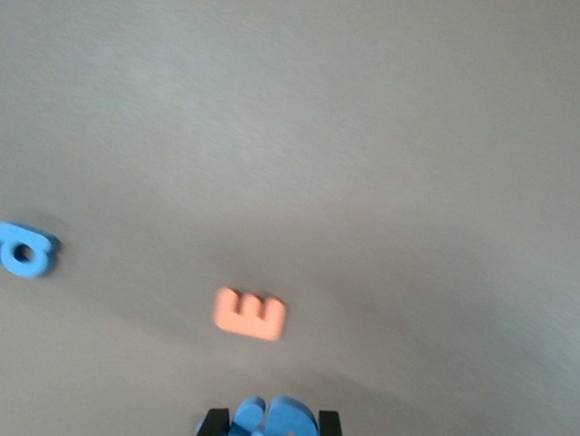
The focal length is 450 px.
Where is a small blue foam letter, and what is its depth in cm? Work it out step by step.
Position in the image: (23, 249)
Opposite edges: (11, 272), (25, 226)
Size in pixels = √((25 − 11)² + (272 − 226)²) = 48 px
True size ≈ 2.5 cm
Depth = focal length × true size / size in pixels = 450 × 2.5 / 48 = 23.4 cm
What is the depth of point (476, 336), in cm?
22.3
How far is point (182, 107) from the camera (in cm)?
21.0
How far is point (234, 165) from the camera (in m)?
0.213
